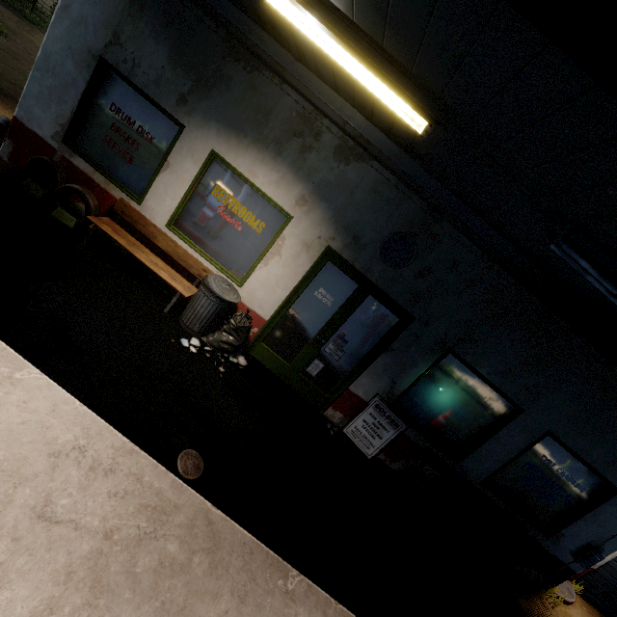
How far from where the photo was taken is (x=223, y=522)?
9.53 feet

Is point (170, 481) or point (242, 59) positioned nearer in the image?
point (170, 481)

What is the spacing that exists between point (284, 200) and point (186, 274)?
2.27 metres

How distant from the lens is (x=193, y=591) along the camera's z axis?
235 cm

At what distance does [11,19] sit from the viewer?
16.1 meters

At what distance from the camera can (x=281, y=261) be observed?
5383mm

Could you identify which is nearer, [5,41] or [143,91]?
[143,91]

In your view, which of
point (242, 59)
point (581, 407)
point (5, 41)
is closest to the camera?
point (242, 59)

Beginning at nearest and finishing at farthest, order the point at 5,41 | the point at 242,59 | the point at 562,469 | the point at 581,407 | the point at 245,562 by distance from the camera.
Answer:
1. the point at 245,562
2. the point at 242,59
3. the point at 581,407
4. the point at 562,469
5. the point at 5,41

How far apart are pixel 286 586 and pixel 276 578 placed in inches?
4.9

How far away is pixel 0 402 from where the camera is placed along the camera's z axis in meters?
2.48

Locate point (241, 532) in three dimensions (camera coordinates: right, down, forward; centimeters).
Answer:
(-64, 214, 294)

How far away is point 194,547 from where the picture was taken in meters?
2.59

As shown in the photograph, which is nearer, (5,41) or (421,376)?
(421,376)

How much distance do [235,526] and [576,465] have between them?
612 centimetres

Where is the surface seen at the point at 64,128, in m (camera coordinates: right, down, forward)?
(-4.26, -3.13, 5.38)

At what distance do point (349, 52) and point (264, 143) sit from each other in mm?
2360

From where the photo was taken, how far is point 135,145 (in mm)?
5324

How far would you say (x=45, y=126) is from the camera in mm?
5418

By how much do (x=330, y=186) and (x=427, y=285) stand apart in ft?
7.49

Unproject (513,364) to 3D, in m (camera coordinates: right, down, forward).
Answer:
(3.47, 0.96, 5.23)

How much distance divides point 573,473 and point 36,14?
38243 mm

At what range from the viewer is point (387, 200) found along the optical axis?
4906 millimetres
